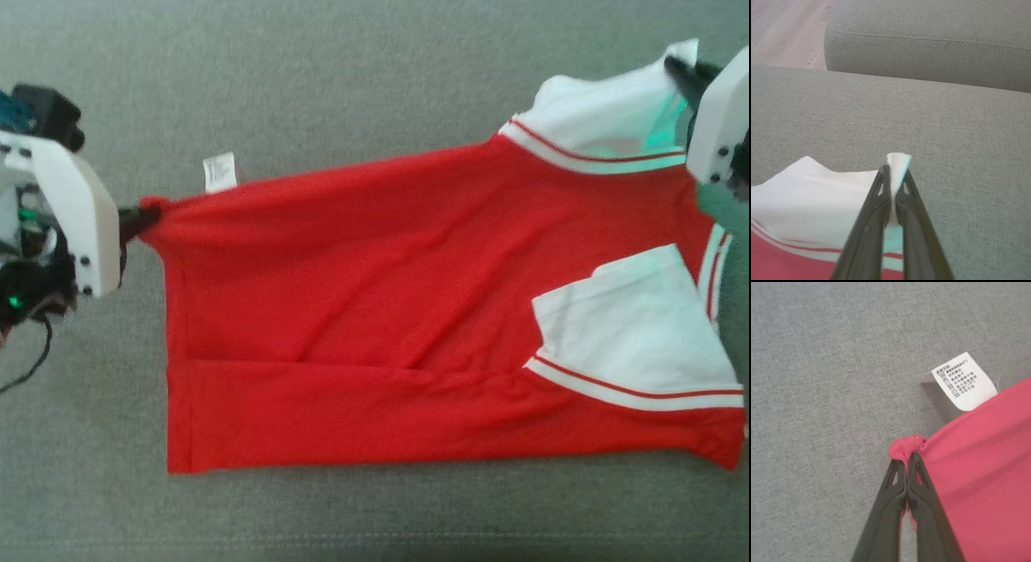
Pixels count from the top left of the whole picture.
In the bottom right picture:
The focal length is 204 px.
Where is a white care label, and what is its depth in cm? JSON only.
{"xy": [964, 382], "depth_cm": 12.4}
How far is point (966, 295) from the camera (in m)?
0.175
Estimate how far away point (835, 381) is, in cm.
14.5
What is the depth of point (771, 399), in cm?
13.7
